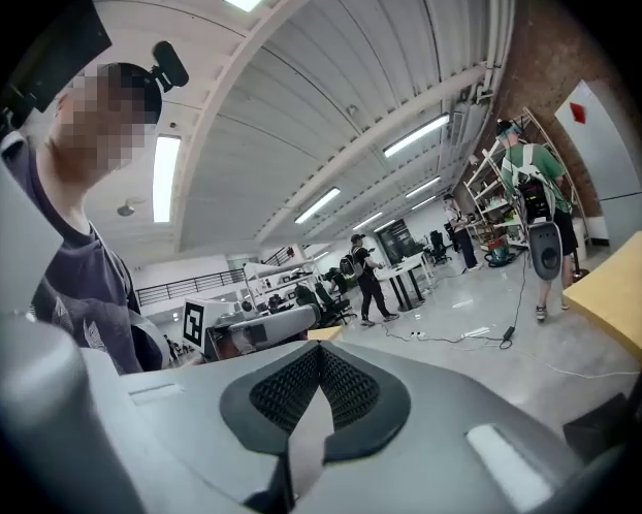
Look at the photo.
> Depth to point (406, 313), please. Measure in m.
About 2.54 m.
> what is distance of point (351, 338) to the camera
Measure in m.
About 2.57 m.
> Looking at this photo, what's the depth of point (339, 205) (m)?
About 4.21 m.
> Report the depth value at point (375, 195). Measure in m.
About 4.34 m.
